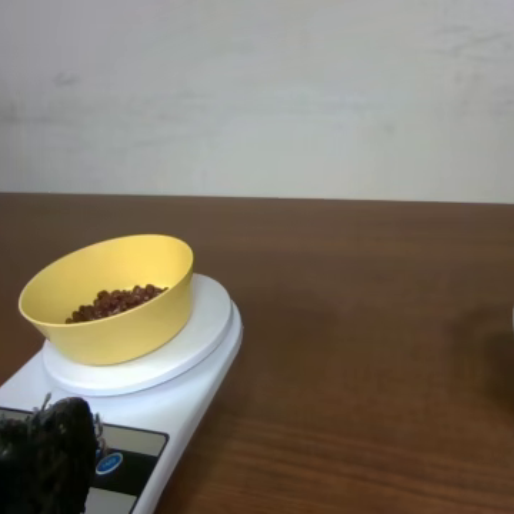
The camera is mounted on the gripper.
Measure how far the bowl seen at (122, 263) is from the gripper's fingertips. Use cm.
33.5cm

How much further along its pointing direction must the tool tip go to reach the level of the scale seen at (147, 393) in cm?
17.1cm

To grab the scale seen at (147, 393), do I steer left or right?
Left

